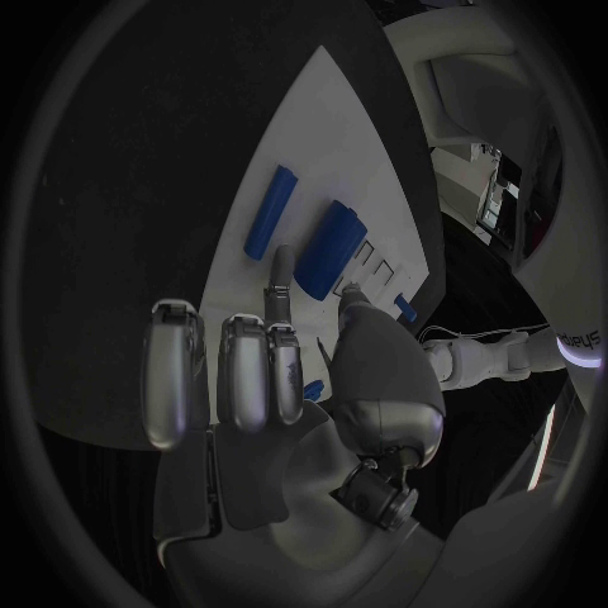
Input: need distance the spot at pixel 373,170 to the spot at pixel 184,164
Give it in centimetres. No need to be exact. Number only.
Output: 15
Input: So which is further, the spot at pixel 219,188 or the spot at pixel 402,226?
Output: spot at pixel 402,226
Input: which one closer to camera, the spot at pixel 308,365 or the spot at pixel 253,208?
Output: spot at pixel 253,208
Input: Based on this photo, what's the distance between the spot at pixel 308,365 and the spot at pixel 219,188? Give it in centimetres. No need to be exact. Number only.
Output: 22
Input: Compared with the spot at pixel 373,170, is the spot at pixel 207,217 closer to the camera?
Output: Yes.
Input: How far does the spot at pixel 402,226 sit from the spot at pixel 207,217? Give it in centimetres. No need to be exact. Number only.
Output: 21
